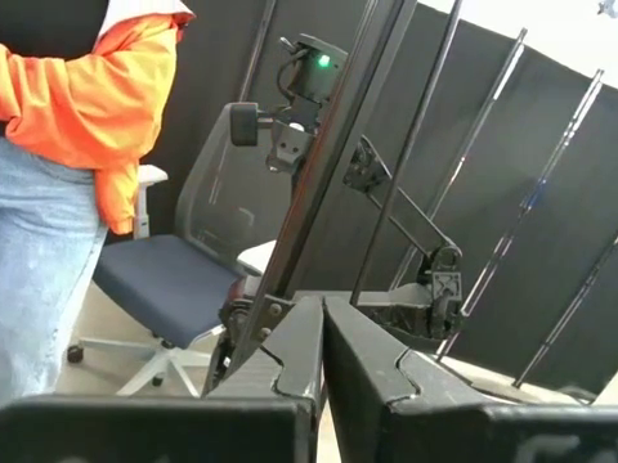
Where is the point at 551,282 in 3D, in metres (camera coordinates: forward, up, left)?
(2.304, -0.270, -1.277)

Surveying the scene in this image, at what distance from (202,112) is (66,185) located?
952 millimetres

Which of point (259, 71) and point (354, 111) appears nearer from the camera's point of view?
point (354, 111)

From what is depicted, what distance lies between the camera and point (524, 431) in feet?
0.121

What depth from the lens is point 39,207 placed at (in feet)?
2.629

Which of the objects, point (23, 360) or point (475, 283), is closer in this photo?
point (23, 360)

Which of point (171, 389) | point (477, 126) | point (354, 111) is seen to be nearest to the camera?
point (354, 111)

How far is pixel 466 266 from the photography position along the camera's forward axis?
2.254 metres

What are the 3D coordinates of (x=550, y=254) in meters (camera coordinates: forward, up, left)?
(2.257, -0.118, -1.243)

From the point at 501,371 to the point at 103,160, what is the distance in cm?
246.8

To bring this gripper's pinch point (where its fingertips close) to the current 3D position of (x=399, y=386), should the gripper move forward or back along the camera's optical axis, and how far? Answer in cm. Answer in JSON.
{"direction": "back", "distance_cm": 5.0}

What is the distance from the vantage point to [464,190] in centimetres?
209.1

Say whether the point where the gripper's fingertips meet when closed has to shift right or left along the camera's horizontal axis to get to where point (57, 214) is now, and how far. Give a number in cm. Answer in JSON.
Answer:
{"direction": "left", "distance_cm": 52.2}

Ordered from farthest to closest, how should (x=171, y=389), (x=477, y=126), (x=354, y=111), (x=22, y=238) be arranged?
(x=477, y=126) → (x=171, y=389) → (x=22, y=238) → (x=354, y=111)

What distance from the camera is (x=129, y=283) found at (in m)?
1.240

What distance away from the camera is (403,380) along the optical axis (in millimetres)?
62

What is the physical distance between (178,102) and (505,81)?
143.1 centimetres

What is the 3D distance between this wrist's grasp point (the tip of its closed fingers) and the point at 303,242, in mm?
364

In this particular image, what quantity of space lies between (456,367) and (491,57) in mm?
1639

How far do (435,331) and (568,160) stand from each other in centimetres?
196.6

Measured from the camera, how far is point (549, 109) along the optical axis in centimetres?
202.3

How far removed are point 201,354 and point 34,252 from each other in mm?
906

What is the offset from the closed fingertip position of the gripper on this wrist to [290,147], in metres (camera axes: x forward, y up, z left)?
(0.377, 0.118, 0.024)

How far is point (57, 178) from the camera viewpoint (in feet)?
2.617

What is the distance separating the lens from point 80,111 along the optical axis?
0.724 meters

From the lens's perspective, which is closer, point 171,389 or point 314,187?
point 314,187

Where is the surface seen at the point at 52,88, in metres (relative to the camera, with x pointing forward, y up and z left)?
(0.701, 0.255, 0.456)
